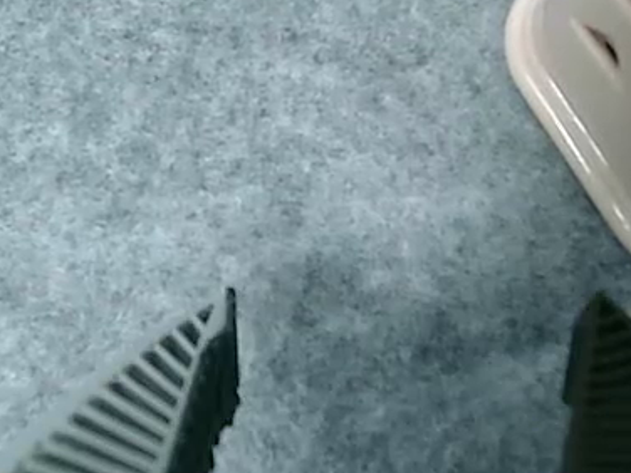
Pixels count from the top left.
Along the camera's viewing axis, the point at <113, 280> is 13.5cm out.
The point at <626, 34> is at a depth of 10.4cm.
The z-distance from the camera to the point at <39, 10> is 13.9cm.
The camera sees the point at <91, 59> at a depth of 13.8cm.
